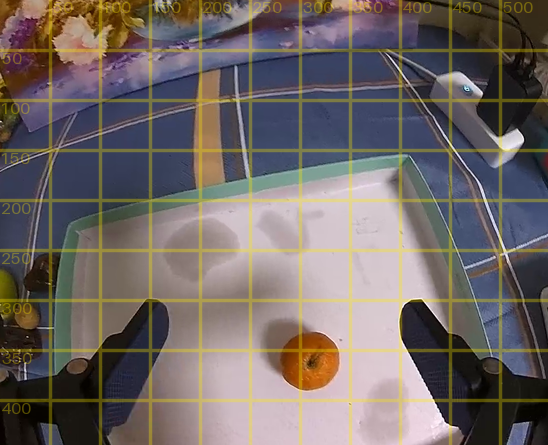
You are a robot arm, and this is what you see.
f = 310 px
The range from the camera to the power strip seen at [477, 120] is 9.4 inches.
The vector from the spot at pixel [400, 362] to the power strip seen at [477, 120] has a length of 9.2 inches.
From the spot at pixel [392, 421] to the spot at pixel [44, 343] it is 11.1 inches.
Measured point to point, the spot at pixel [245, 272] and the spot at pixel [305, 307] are 1.9 inches apart.
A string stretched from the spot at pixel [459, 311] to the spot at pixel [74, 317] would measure 11.3 inches.
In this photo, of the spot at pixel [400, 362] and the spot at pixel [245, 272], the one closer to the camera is the spot at pixel [400, 362].
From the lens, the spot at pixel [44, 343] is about 7.8 inches away.
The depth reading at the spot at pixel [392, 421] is 6.2 inches.
